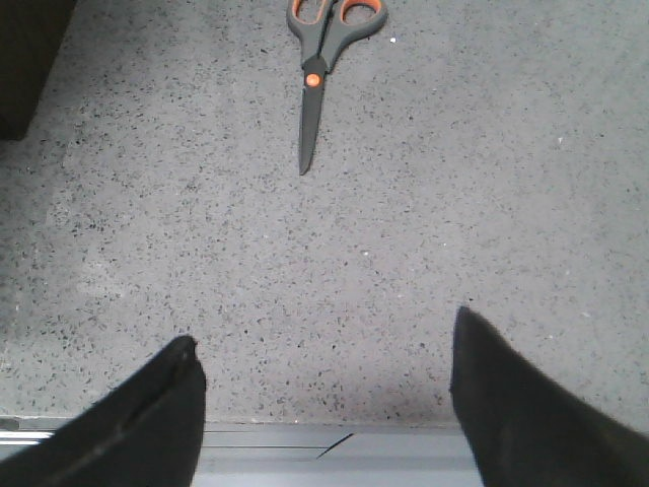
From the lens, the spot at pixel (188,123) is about thirty-five centimetres away.
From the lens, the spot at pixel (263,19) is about forty centimetres away.
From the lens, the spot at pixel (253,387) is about twenty-seven centimetres away.
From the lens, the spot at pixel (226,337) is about twenty-eight centimetres away.
